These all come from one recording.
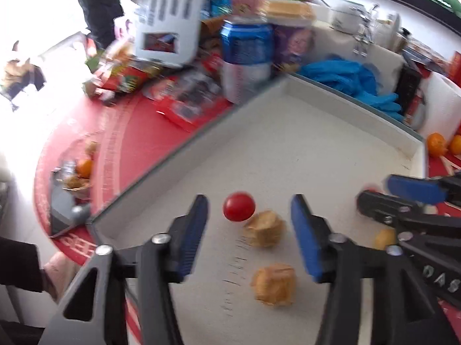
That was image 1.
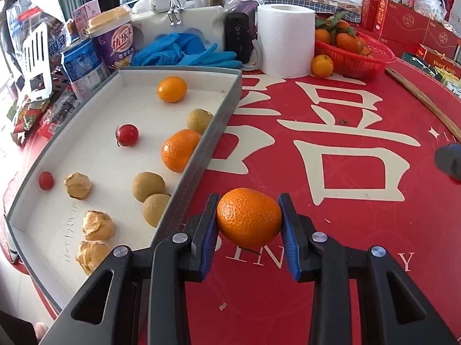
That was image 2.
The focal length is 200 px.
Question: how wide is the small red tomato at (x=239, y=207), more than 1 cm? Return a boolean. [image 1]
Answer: True

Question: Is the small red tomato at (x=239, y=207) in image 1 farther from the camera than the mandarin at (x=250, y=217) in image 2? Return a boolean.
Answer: True

